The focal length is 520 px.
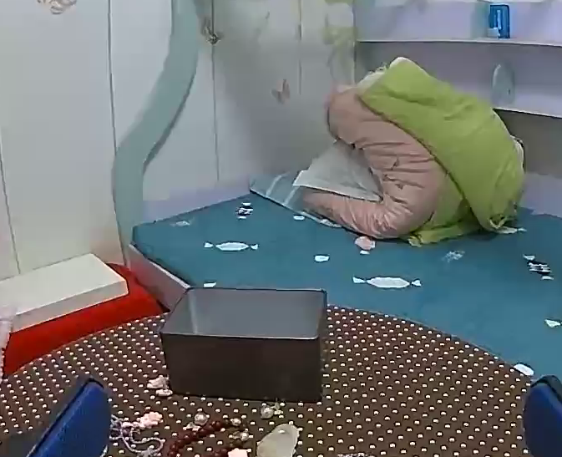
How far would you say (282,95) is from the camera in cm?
202.4

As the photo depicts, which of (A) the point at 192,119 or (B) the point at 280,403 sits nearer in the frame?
(B) the point at 280,403

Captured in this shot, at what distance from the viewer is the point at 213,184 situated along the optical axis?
193.0 centimetres

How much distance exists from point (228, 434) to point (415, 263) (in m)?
1.070

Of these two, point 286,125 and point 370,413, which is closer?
point 370,413

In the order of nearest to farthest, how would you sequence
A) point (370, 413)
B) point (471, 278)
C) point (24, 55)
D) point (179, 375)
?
point (370, 413) < point (179, 375) < point (471, 278) < point (24, 55)

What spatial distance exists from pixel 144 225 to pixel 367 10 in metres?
1.322

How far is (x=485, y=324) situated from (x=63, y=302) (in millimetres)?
1109

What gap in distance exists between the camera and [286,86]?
2021 millimetres

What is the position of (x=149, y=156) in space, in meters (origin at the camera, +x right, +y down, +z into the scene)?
(-0.458, -0.248, 1.738)

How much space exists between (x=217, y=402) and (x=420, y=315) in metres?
0.770

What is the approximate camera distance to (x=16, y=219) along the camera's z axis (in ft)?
4.931

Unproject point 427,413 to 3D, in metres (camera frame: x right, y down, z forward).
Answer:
(0.125, 0.159, 0.412)

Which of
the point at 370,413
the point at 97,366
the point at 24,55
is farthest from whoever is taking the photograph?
the point at 24,55

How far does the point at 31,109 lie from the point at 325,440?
1446mm

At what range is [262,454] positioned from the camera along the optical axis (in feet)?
1.223

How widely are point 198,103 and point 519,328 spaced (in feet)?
4.313

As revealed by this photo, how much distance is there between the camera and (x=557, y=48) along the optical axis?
1478mm

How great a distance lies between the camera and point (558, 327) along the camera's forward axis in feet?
3.303

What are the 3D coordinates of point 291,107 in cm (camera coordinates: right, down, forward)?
(4.1, -49.3, 206.3)

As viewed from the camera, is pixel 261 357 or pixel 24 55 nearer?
pixel 261 357

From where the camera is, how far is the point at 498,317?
3.537ft

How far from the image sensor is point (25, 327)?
50.48 inches
